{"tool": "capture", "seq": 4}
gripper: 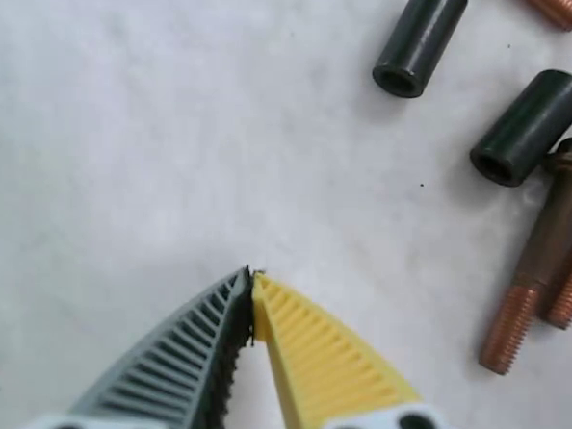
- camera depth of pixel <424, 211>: 14.5 centimeters
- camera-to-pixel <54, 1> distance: 16.7 centimeters
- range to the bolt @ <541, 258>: 13.5 centimeters
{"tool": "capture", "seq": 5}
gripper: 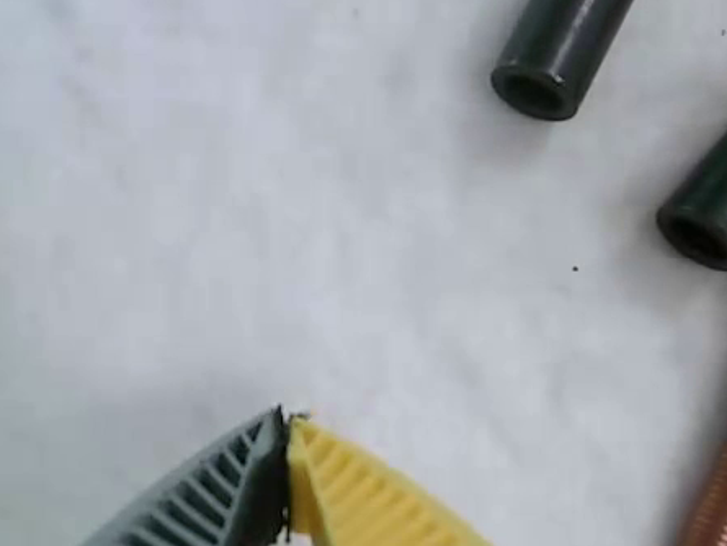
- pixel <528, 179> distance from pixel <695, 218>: 3.2 centimeters
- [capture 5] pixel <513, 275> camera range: 14.8 centimeters
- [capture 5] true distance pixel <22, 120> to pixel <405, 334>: 9.5 centimeters
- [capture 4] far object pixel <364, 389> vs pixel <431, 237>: pixel <431, 237>
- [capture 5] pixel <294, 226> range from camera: 15.2 centimeters
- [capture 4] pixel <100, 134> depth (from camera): 15.7 centimeters
